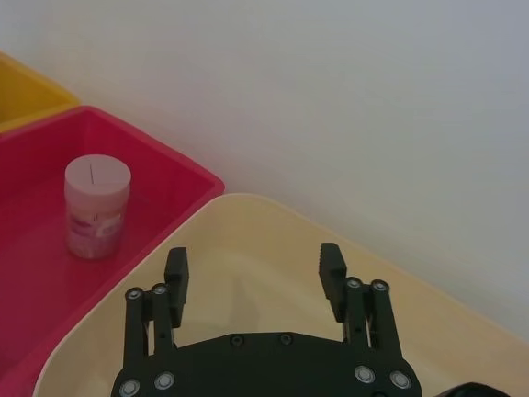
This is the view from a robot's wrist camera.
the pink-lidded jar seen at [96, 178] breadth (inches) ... 1.6
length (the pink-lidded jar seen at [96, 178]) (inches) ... 3.4
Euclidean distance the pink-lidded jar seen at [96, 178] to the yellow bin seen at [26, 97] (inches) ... 7.7
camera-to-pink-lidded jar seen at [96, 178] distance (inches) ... 10.7
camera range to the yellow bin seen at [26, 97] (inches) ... 15.5
